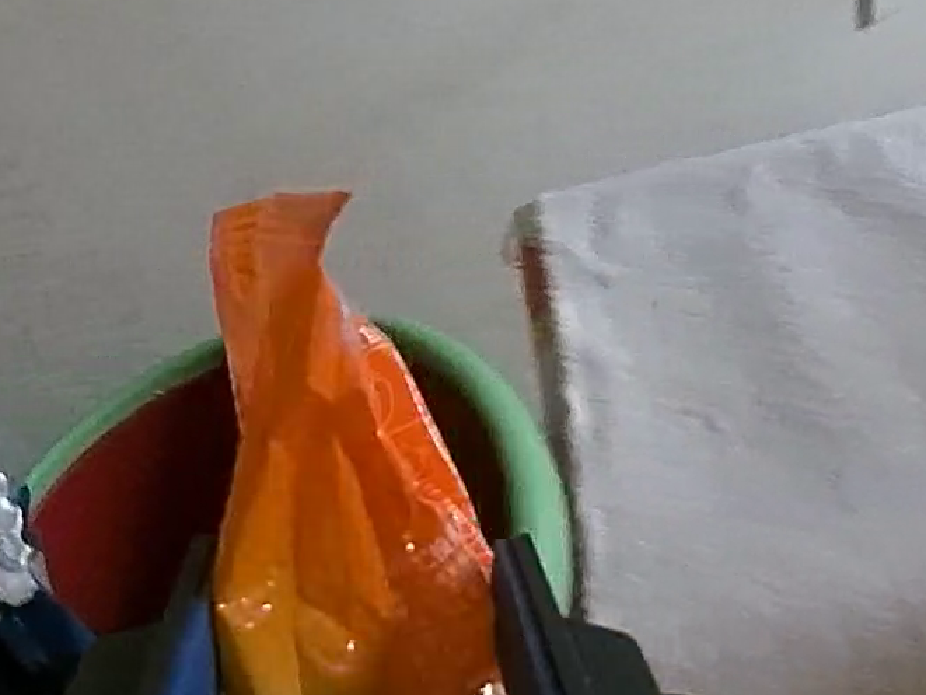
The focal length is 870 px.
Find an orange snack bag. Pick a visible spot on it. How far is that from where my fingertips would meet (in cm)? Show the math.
Where the fingertips would meet: at (370, 580), depth ≈ 12.9 cm
Orange snack bag: at (356, 566), depth ≈ 11.3 cm
Ahead = object depth - fingertip depth = 11.3 - 12.9 = -1.6 cm
Right of the fingertips ≈ -0.2 cm
Down from the fingertips ≈ -0.6 cm
Distance = √(ahead² + right² + down²) = √((-1.6)² + (-0.2)² + (-0.6)²) = 1.7 cm
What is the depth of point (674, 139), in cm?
59.7
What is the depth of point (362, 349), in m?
0.124
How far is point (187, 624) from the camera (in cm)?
10.0
